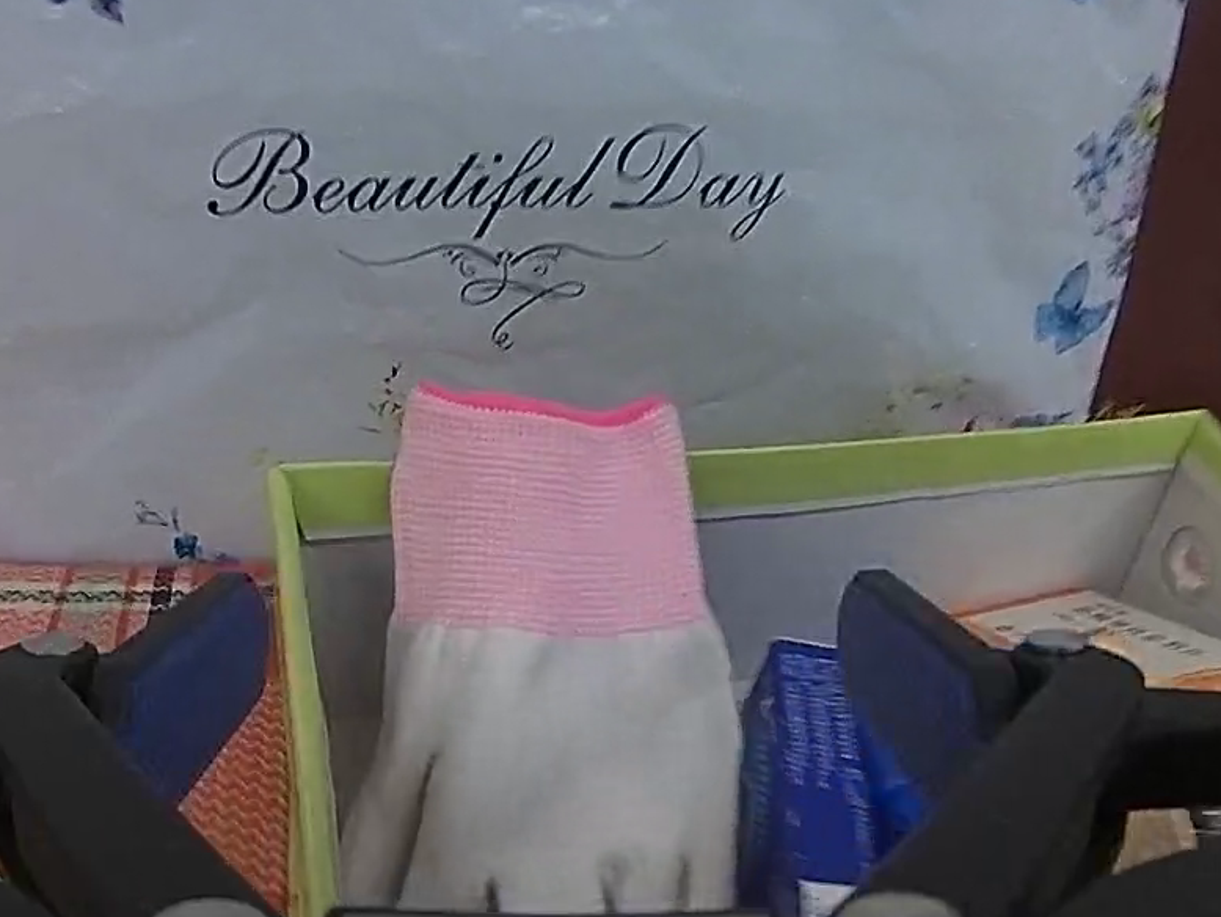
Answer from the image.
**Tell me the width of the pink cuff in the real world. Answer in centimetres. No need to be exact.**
7

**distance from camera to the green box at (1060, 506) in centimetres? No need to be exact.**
33

